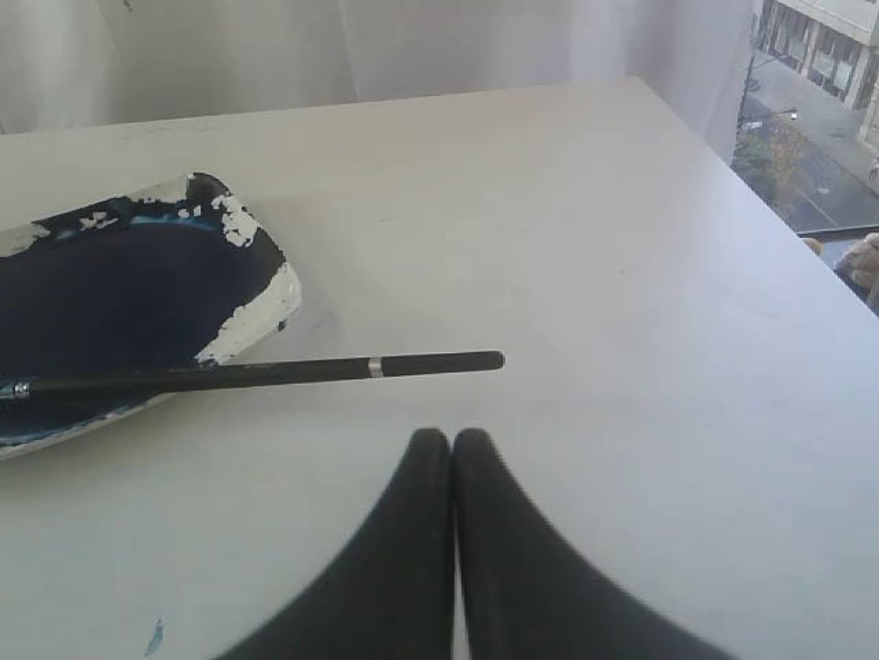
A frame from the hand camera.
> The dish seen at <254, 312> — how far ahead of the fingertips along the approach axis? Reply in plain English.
The approach depth from the fingertips to the dish seen at <254, 312> is about 27.5 cm.
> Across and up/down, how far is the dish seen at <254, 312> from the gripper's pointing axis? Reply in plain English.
Aligning the claw with the dish seen at <254, 312> in the end effector's frame takes 10.7 cm left and 7.3 cm down.
